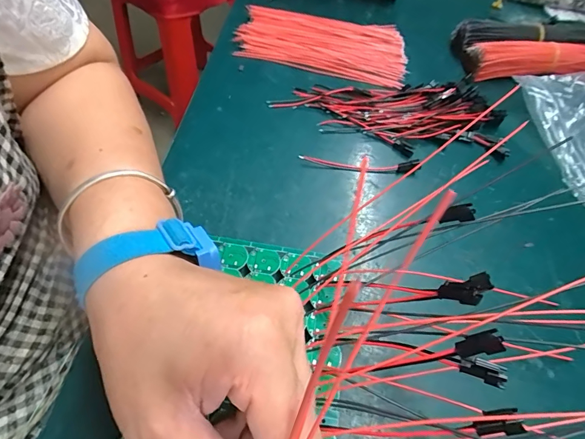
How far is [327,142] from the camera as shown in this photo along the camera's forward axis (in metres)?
0.34

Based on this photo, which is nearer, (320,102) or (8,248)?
(8,248)

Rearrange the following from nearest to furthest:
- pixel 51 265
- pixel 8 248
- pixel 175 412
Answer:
pixel 175 412
pixel 8 248
pixel 51 265

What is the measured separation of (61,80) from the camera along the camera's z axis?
0.25 m

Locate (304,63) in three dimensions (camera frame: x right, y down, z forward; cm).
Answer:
(1.4, -17.0, 41.7)

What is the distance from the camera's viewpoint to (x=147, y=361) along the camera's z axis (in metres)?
0.14

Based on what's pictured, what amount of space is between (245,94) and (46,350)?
0.27 m

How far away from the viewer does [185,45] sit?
117.9 centimetres

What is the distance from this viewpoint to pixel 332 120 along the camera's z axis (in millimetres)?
362

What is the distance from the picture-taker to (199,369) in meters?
0.13

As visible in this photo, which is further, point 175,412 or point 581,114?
point 581,114

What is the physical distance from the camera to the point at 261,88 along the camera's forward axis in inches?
15.18

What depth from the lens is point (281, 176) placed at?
31.3 cm

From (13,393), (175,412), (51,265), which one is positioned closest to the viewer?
(175,412)

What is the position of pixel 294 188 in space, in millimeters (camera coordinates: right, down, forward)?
(2, -25, 308)

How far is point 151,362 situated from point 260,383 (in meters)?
0.04

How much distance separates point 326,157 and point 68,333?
0.24m

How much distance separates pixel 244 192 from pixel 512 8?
58.3 cm

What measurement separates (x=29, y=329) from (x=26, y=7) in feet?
0.65

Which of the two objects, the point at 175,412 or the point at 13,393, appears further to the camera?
the point at 13,393

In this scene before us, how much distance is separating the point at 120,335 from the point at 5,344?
16.5 centimetres

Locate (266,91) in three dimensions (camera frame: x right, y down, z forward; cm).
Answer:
(-2.6, -12.8, 38.3)

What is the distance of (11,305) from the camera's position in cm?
24.4
